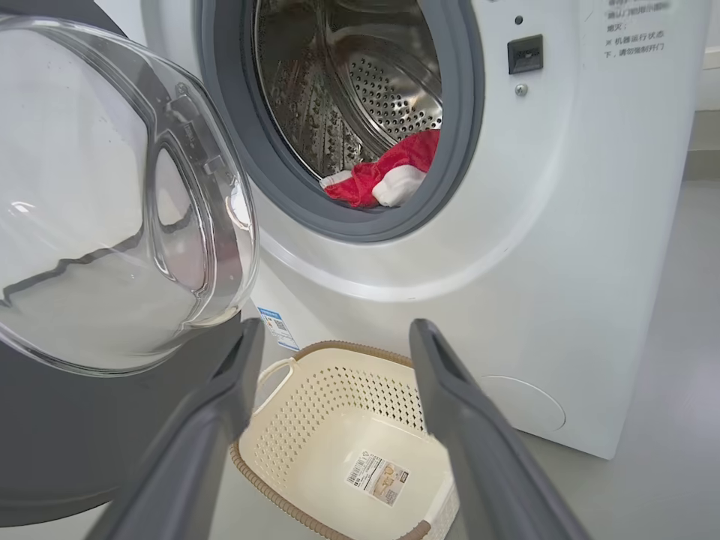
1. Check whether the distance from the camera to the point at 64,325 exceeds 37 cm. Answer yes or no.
No
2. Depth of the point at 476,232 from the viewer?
It's 38.5 cm away.
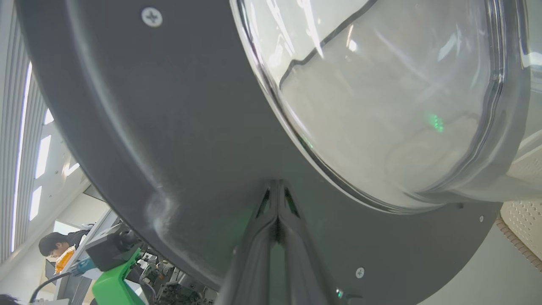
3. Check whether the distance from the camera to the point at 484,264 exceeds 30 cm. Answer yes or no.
Yes
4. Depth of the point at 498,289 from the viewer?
It's 38.0 cm away.
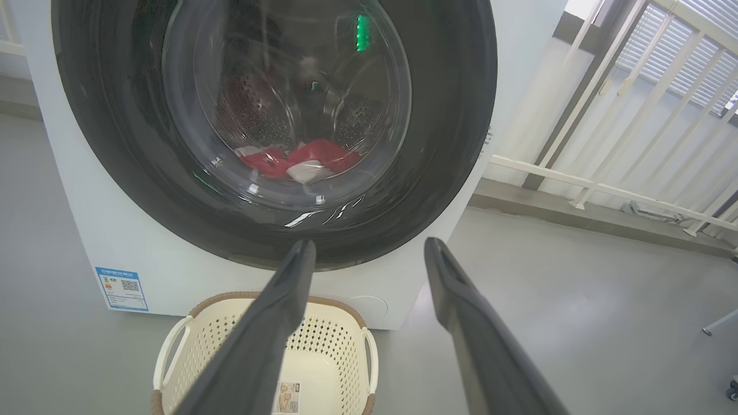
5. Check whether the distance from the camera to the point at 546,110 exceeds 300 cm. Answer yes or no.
No
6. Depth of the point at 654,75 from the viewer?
It's 135.5 cm away.
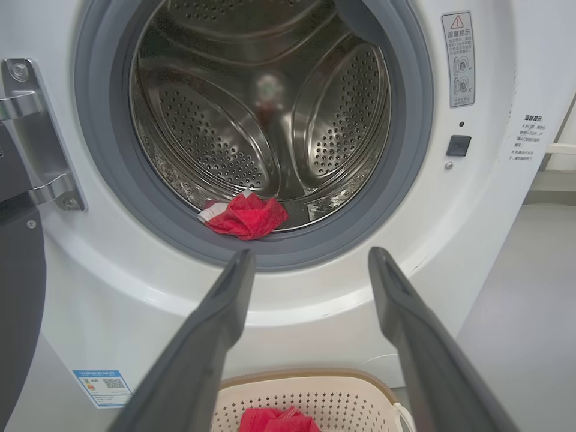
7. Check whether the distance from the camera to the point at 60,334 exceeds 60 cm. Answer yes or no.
No
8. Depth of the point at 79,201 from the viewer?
It's 32.1 cm away.
